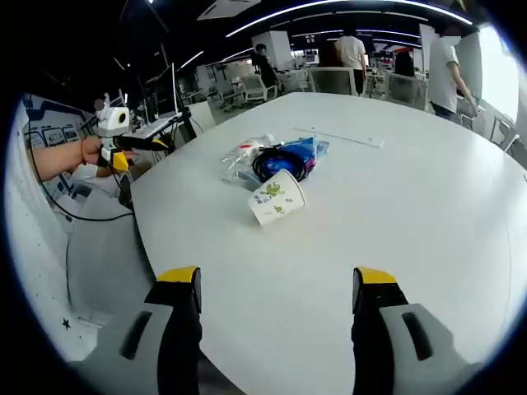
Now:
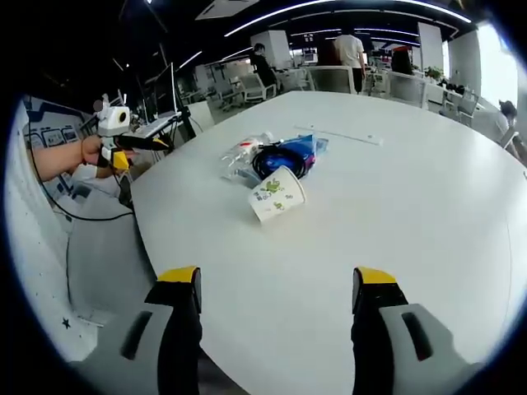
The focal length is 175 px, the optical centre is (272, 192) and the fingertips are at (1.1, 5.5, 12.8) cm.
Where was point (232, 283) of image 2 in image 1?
[233, 286]
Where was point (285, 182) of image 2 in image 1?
[285, 185]
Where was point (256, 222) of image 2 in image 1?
[256, 225]
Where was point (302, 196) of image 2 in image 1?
[302, 199]
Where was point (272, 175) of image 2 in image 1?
[273, 178]
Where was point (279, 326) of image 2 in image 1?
[280, 329]
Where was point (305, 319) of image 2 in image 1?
[305, 322]
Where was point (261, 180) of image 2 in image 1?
[261, 183]
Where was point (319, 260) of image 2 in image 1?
[318, 263]
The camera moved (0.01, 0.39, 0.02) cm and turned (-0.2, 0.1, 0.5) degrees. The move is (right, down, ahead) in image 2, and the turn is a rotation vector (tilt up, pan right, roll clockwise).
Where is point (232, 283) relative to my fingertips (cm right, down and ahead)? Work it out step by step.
In image 1: (233, 286)
Lens distortion: too large to triangulate
Depth: about 21.7 cm
Right of the camera: about -5.6 cm
Down from the camera: about 12.9 cm
From the fingertips = (right, down, depth) - fingertips = (-5.6, 12.9, 21.7) - (1.1, 5.5, 12.8) = (-6.7, 7.4, 8.9) cm
Would the fingertips close on that exact spot? no
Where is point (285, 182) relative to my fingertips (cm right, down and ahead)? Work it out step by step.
In image 1: (285, 185)
Lens distortion: small
Without the rotation = (285, 185) rotated by (0.2, -0.1, -0.5) degrees = (285, 184)
Parallax in y = 184 - 182 = 2 px, too small to triangulate
Depth: about 26.4 cm
Right of the camera = (x - centre x) * depth / focal length = (285 - 272) * 26.4 / 175 = 2.0 cm
Down from the camera = (y - centre y) * depth / focal length = (182 - 192) * 26.4 / 175 = -1.5 cm
From the fingertips = (right, down, depth) - fingertips = (2.0, -1.5, 26.4) - (1.1, 5.5, 12.8) = (0.9, -7.0, 13.6) cm
Would the fingertips close on that exact spot? no
